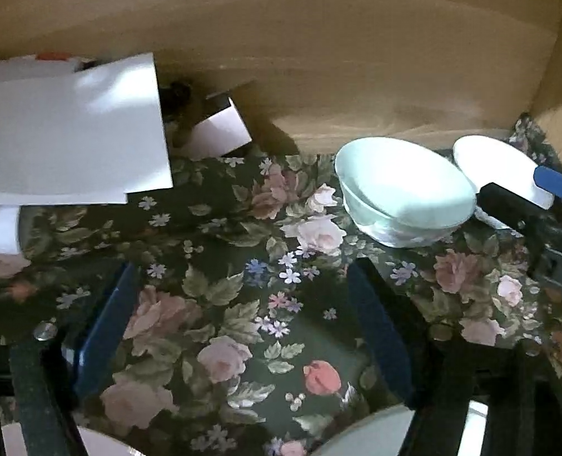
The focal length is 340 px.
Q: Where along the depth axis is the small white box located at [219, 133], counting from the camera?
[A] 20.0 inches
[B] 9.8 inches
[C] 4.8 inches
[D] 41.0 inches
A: B
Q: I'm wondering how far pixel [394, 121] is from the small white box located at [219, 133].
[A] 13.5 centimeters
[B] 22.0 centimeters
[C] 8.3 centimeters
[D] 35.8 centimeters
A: B
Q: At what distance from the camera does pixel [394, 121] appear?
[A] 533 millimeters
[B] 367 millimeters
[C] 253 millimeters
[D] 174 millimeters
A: B
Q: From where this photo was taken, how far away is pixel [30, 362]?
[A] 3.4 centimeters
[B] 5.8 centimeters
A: B
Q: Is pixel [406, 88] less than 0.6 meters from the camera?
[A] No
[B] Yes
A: B
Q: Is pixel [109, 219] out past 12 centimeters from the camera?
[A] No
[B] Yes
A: B
